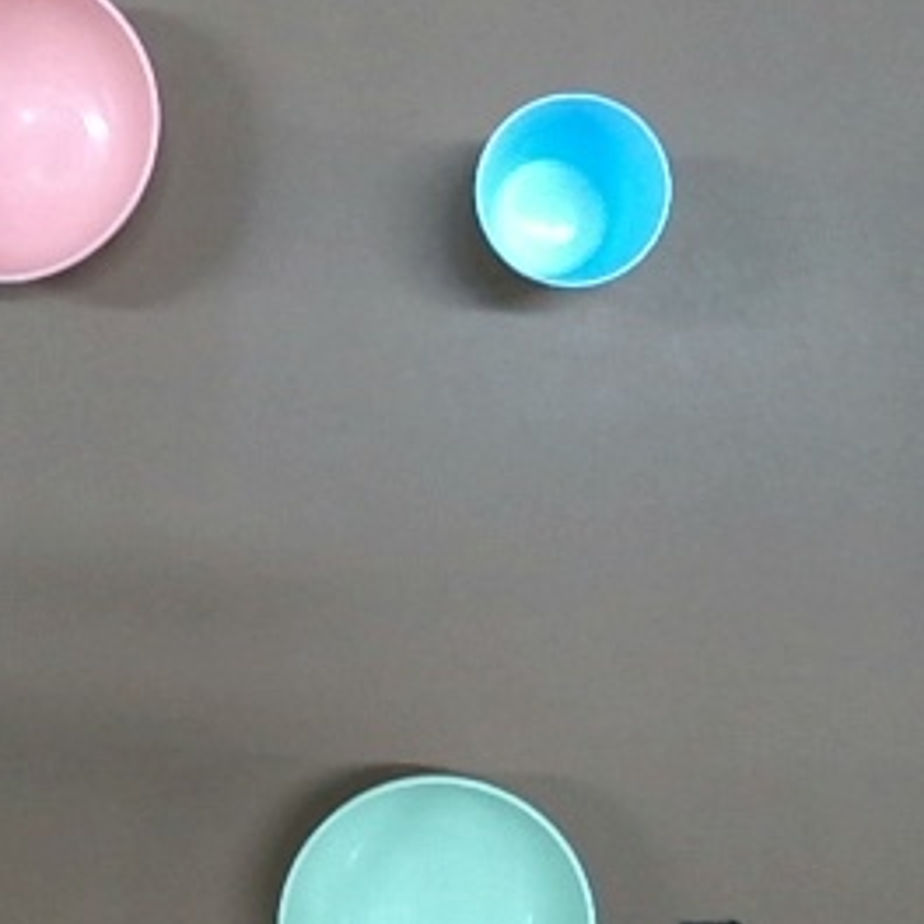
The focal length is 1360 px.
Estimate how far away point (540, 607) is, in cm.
61.3
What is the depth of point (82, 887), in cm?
62.1
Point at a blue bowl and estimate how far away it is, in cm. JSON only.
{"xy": [568, 183], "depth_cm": 58.2}
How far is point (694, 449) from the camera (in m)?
0.608
